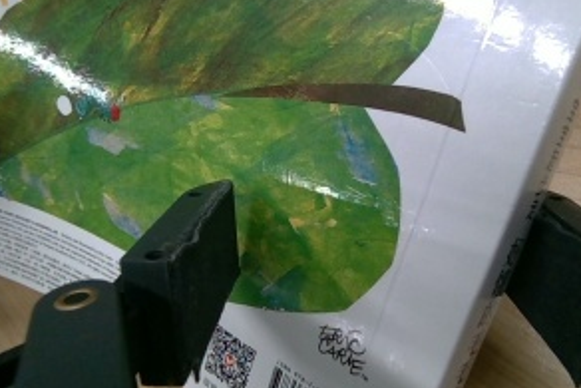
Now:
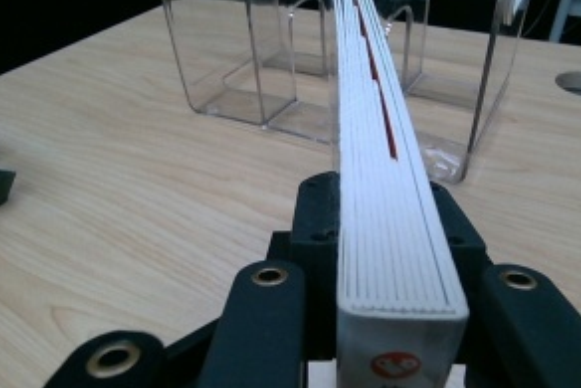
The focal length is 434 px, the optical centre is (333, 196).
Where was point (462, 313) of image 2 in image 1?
moved
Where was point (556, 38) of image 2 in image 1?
out of view
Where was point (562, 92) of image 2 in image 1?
out of view
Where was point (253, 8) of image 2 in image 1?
out of view
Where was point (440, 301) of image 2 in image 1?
moved
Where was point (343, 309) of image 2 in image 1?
moved
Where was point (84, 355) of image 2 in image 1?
on the gripper
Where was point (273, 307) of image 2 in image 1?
on the gripper
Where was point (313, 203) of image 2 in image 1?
on the gripper
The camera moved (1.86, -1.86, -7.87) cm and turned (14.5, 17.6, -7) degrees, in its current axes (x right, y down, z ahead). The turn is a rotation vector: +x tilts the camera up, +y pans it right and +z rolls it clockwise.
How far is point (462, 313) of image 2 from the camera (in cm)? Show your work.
Match in image 1: it moved, so can't triangulate
Estimated depth ~ 6.3 cm
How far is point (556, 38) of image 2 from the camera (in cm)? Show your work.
Match in image 1: out of view, so can't triangulate
Estimated depth ~ 163.3 cm
